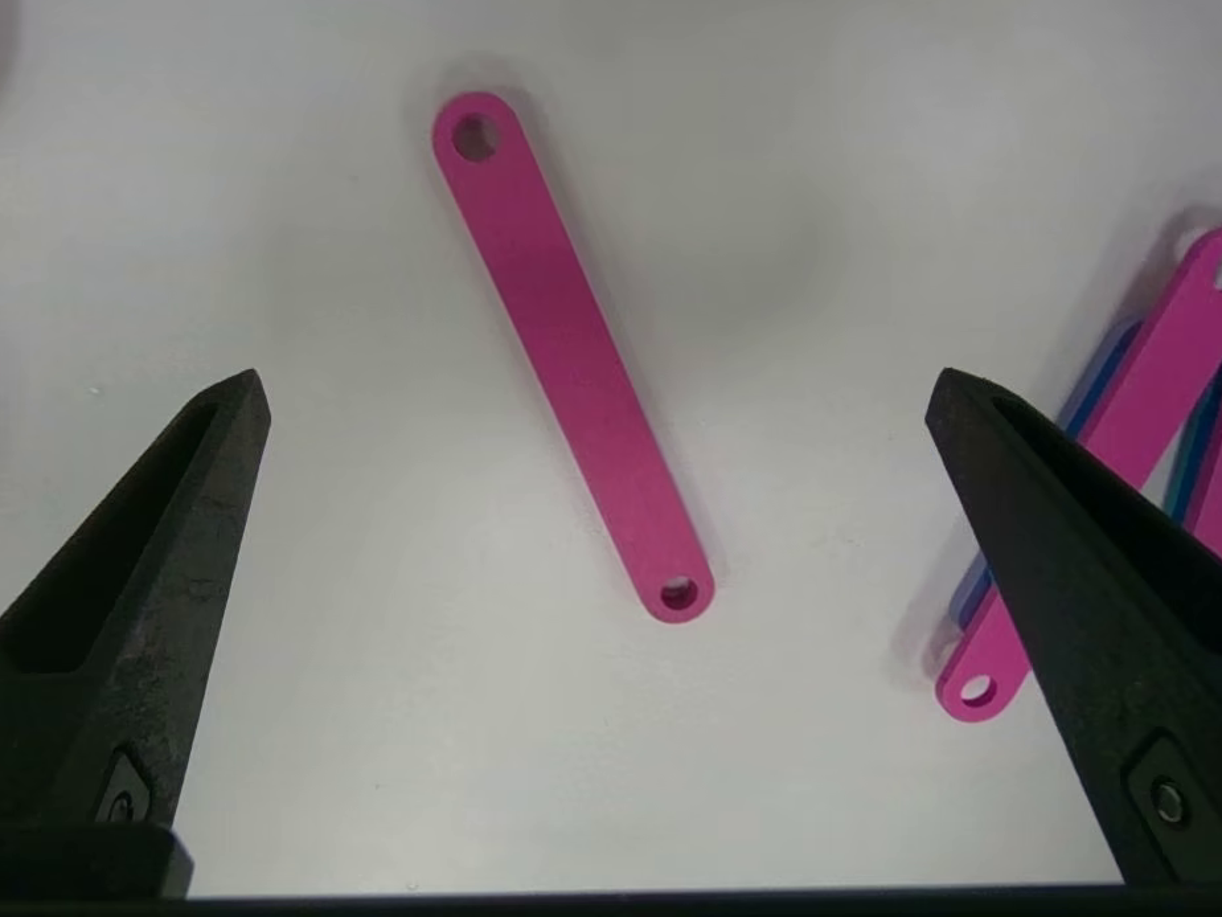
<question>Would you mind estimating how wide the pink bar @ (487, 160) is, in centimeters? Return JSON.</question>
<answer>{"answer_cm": 1.7}</answer>
